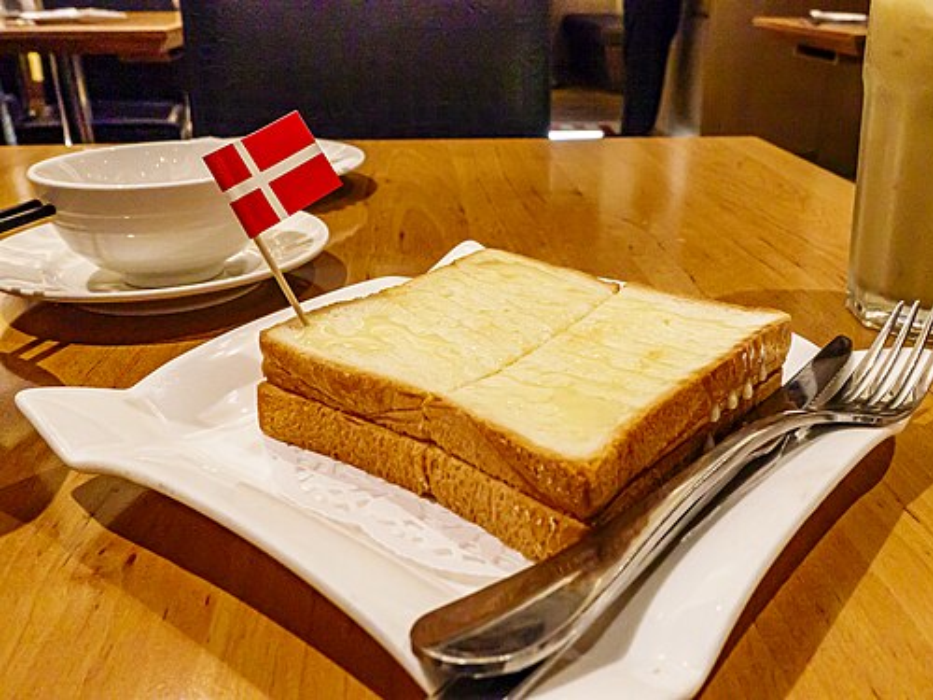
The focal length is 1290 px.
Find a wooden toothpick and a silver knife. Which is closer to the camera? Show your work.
Wooden toothpick: at (280, 279), depth ≈ 44.0 cm
Silver knife: at (601, 557), depth ≈ 31.6 cm
Compare the depths: 31.6 < 44.0
Answer: silver knife
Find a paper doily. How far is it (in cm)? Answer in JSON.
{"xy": [390, 514], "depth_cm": 36.7}
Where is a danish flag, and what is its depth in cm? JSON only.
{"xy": [273, 174], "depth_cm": 44.4}
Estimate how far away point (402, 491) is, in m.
0.38
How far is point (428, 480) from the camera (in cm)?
37.4
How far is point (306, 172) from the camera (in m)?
0.46
